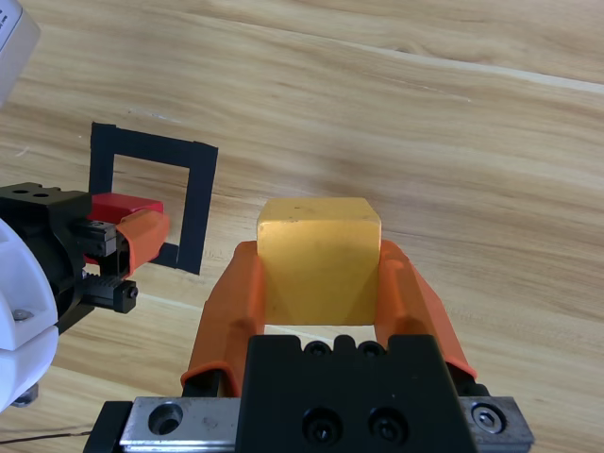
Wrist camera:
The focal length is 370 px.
| camera depth of the point at (x=456, y=167) | 0.257m |
| the point at (x=313, y=75) to the point at (x=62, y=388) dist | 0.349m |
| the point at (x=578, y=330) to the point at (x=209, y=131) straight line | 0.309m |
| distance camera to the point at (x=392, y=172) | 0.263m |
